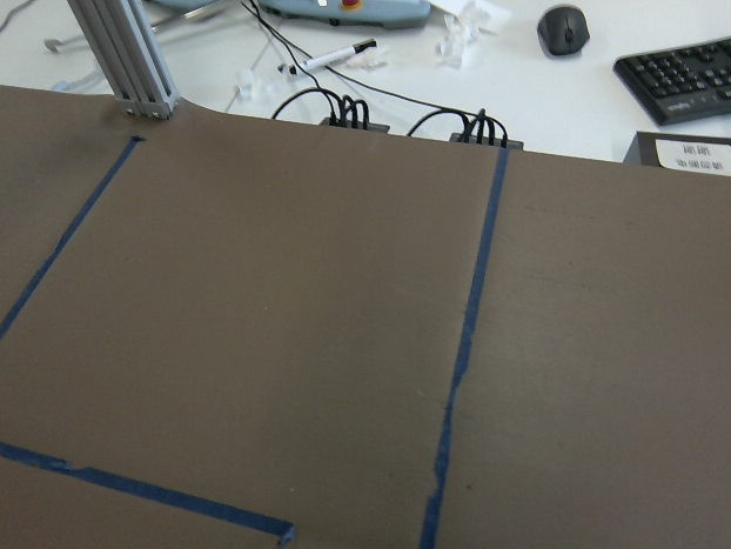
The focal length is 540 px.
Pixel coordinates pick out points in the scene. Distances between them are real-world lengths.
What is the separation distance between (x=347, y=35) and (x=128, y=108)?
1.293 feet

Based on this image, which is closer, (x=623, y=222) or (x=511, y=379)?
(x=511, y=379)

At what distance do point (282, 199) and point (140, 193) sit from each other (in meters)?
0.149

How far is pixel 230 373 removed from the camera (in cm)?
44.0

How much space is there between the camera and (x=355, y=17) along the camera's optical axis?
0.850 m

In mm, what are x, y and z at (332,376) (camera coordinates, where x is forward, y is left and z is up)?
(433, 27, -81)

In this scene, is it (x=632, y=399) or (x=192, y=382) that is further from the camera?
(x=192, y=382)

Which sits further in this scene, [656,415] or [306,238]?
[306,238]

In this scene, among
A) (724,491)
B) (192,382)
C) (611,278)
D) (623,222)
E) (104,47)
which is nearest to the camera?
(724,491)

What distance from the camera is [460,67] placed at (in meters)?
0.801

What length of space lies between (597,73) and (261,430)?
684 mm

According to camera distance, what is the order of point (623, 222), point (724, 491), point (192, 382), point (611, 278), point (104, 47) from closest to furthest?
point (724, 491) < point (192, 382) < point (611, 278) < point (623, 222) < point (104, 47)

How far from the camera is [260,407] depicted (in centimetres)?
42.3

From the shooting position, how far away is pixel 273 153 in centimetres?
58.0

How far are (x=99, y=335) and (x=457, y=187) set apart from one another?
13.98 inches

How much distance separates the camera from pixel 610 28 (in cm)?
83.5

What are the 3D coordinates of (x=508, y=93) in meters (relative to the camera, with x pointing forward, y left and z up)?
(0.763, -0.201, 0.255)

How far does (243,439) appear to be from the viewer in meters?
0.409

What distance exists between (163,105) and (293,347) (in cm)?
32.8

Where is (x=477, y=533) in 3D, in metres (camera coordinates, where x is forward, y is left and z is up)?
(0.364, -0.075, -0.173)

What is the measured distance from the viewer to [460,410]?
1.348ft

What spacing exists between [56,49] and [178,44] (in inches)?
8.17

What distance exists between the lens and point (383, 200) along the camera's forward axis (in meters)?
0.534
